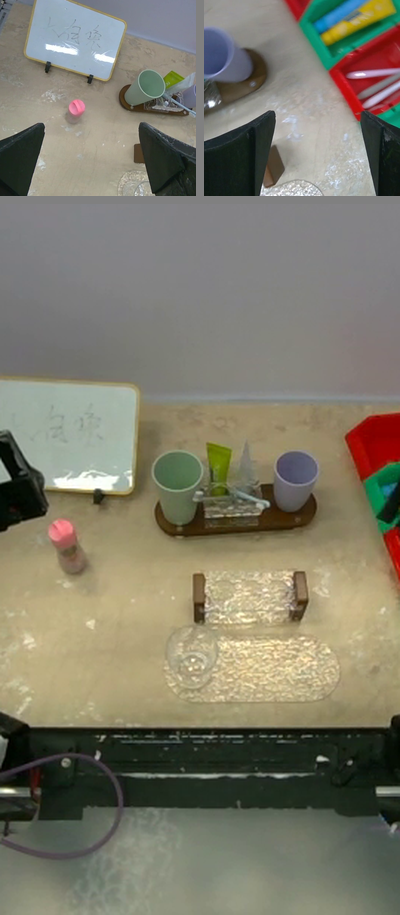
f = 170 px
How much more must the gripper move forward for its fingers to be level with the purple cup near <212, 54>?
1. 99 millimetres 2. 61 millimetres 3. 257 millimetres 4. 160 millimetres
4. 160 millimetres
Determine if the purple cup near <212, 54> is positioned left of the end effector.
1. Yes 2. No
1. Yes
